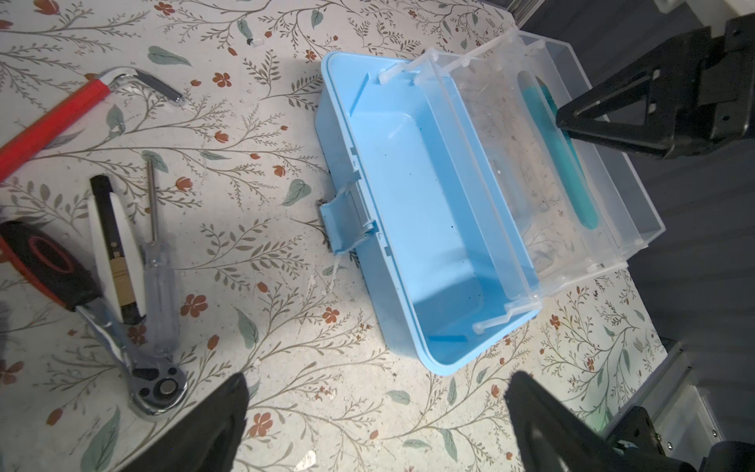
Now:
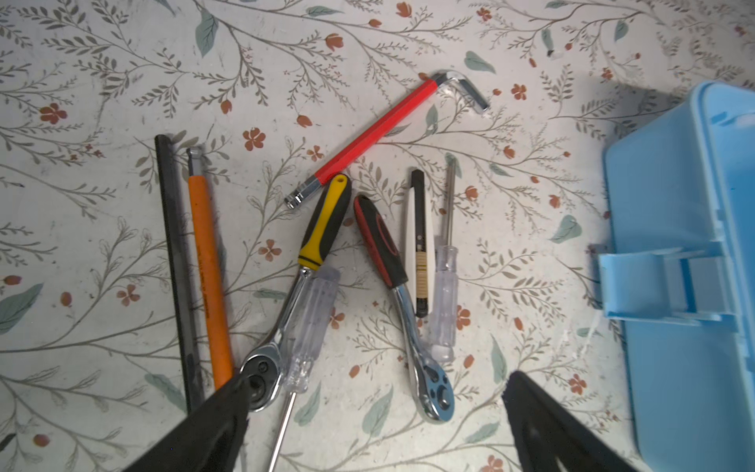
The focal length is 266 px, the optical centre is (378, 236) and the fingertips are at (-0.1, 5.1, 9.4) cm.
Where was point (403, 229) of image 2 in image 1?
[92, 242]
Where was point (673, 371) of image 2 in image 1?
[376, 274]
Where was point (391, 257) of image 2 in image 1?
[60, 276]
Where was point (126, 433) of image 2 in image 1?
out of view
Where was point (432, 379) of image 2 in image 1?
[149, 378]
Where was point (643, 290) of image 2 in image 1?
[346, 222]
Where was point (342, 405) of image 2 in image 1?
[43, 461]
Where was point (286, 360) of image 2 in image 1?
out of view
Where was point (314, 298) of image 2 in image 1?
out of view
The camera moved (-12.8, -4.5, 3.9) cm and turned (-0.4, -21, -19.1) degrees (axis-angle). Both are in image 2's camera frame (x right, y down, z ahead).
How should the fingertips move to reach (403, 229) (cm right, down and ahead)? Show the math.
In image 1: (92, 242)
Lens distortion: small
With the camera's turn undone = (92, 242) rotated by (0.4, 21, 19.1) degrees = (256, 181)
Parallax in x = 256 − 403 = -147 px
Pixels from centre = 256 − 378 = -122 px
Depth = (focal length × move right − pixels from centre × move ahead) ÷ parallax = (266 × (-12.8) − (-122) × 3.9) ÷ (-147) = (-3404.8 − (-475.8)) ÷ (-147) = -2929 ÷ (-147) = 19.9 cm
Right of the camera = (x − centre x) × depth ÷ focal length = (403 − 378) × 19.9 ÷ 266 = 1.9 cm
Down from the camera = (y − centre y) × depth ÷ focal length = (229 − 236) × 19.9 ÷ 266 = -0.5 cm
From the fingertips = (right, down, depth) − fingertips = (1.9, -0.5, 19.9) − (-0.1, 5.1, 9.4) = (2.0, -5.6, 10.5) cm
Between the fingers? no
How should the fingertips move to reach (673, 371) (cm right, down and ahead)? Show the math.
In image 1: (376, 274)
Lens distortion: small
With the camera's turn undone = (376, 274) rotated by (0.4, 21, 19.1) degrees = (463, 288)
Parallax in x = 463 − 673 = -210 px
Pixels from centre = 463 − 378 = 85 px
Depth = (focal length × move right − pixels from centre × move ahead) ÷ parallax = (266 × (-12.8) − 85 × 3.9) ÷ (-210) = (-3404.8 − 331.5) ÷ (-210) = -3736.3 ÷ (-210) = 17.8 cm
Right of the camera ≈ 19.9 cm
Down from the camera ≈ 8.5 cm
From the fingertips = (right, down, depth) − fingertips = (19.9, 8.5, 17.8) − (-0.1, 5.1, 9.4) = (20.0, 3.4, 8.4) cm
Between the fingers? no
